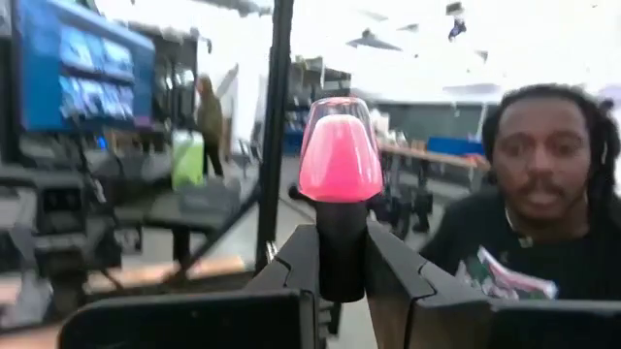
(1) Which one is more distant from the lens: the pink nail polish bottle @ (340, 155) or the surface at (390, 81)?
1. the surface at (390, 81) 2. the pink nail polish bottle @ (340, 155)
Solution: 1
(2) How far does the camera sit from the person @ (544, 214)?
1. 0.25 m 2. 0.57 m 3. 0.38 m
Solution: 2
(3) Which is the more faraway one, the surface at (384, 136) or the surface at (363, 75)?
1. the surface at (384, 136) 2. the surface at (363, 75)
Solution: 2
(4) How far does the surface at (338, 295) lie from the point of view of this shot?
1. 0.16 m 2. 0.28 m 3. 0.10 m 4. 0.48 m
Solution: 3
(5) Give the depth of the surface at (231, 18) relative to the camera.
1. 4.52 m 2. 15.50 m 3. 8.37 m 4. 2.44 m
Solution: 1
(6) Distance of the surface at (402, 74) from the lens?
1. 2.95 m 2. 4.90 m 3. 1.77 m 4. 8.14 m
Solution: 2
(7) If I'm looking through this camera, how far away is the surface at (402, 92)?
1. 2.69 m 2. 4.93 m 3. 1.47 m 4. 9.02 m
Solution: 2
